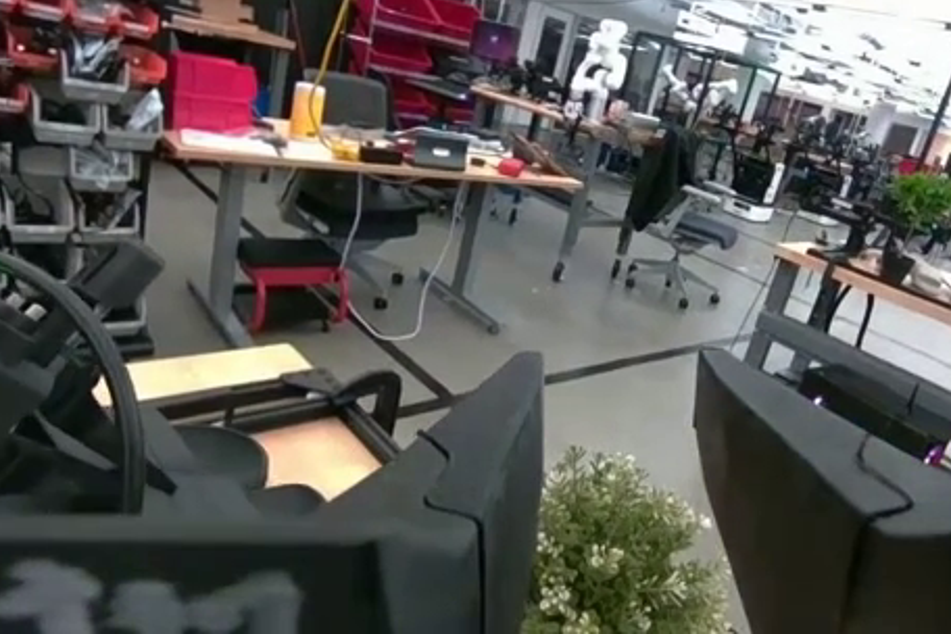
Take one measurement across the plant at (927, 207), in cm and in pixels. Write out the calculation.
Real size ≈ 20.4 cm
Opposite edges: (921, 174), (932, 227)
Apparent size = √((932 − 921)² + (227 − 174)²) = 54 px
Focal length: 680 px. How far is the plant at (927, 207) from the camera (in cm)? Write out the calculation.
Distance = focal length × real size ÷ apparent size = 680 × 20.4 ÷ 54 = 256.9 cm
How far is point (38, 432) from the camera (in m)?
0.300
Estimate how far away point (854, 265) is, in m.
2.577
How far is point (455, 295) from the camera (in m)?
3.394
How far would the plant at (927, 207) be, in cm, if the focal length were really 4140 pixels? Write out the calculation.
Distance = focal length × real size ÷ apparent size = 4140 × 20.4 ÷ 54 = 1564.0 cm
